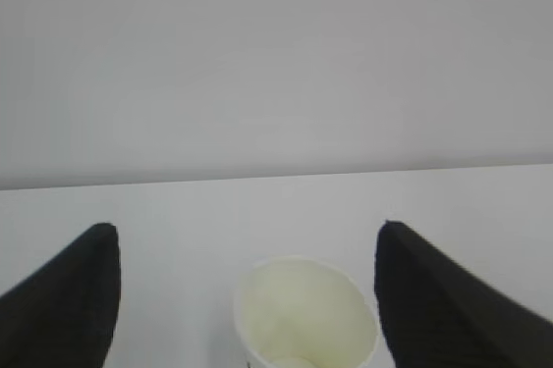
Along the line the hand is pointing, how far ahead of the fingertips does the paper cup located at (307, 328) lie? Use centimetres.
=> It's 18.4 centimetres.
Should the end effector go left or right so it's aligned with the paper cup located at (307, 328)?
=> I'd say right.
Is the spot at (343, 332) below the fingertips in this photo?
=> Yes.
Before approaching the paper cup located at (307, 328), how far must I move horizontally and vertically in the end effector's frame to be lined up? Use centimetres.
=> Go 4.8 centimetres to the right and 19.4 centimetres down.
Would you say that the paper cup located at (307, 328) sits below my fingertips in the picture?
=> Yes.
